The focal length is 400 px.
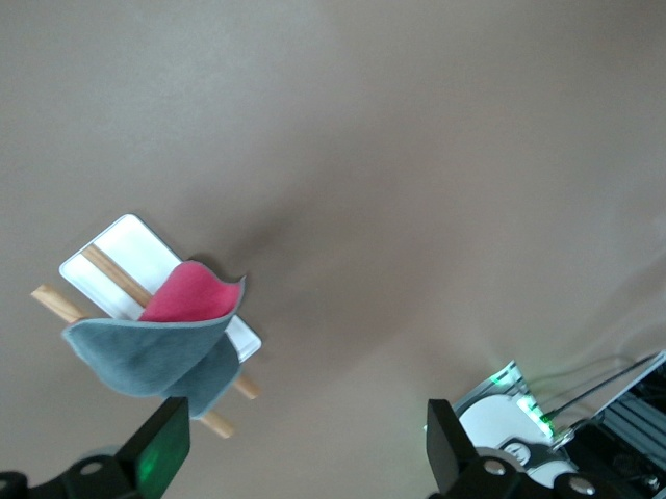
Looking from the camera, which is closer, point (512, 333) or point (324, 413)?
point (324, 413)

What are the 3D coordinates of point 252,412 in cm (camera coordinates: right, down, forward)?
(-12.3, 23.2, 58.9)

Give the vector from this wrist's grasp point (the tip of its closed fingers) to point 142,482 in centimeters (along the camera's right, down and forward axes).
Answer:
(-4.5, 0.3, -5.0)

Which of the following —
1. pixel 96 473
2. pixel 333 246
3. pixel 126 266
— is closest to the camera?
pixel 96 473

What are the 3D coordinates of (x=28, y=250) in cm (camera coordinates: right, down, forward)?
(-34.4, -0.5, 44.7)

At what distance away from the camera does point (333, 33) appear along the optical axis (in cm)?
46.7

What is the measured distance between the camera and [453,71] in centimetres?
51.9

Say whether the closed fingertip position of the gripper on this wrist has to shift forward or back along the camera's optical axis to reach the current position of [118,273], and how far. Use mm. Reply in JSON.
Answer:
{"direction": "forward", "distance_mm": 218}

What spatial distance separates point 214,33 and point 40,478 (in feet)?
1.977

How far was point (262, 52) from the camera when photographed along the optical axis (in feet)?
1.486

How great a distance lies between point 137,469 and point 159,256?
1.339 ft

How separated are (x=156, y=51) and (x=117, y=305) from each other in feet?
0.965

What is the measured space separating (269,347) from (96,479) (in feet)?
1.556

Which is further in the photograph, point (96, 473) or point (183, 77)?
point (183, 77)

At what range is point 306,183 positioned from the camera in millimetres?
511

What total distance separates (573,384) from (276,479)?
574mm

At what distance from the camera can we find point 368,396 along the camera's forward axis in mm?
639

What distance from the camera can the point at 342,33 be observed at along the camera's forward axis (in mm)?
470

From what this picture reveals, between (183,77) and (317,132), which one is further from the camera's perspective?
(317,132)

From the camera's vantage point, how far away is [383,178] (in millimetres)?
537

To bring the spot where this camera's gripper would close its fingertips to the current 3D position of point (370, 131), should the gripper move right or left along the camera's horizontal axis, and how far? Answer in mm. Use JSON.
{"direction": "right", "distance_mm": 55}

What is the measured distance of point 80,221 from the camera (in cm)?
45.3

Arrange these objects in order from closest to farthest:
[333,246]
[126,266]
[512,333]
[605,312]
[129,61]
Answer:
[129,61], [126,266], [333,246], [512,333], [605,312]

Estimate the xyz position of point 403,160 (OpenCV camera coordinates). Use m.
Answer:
(0.089, -0.125, 0.537)

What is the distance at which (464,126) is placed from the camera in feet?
1.792

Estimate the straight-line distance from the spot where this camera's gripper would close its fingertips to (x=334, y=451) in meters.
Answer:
0.553

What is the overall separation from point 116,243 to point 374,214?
0.321 metres
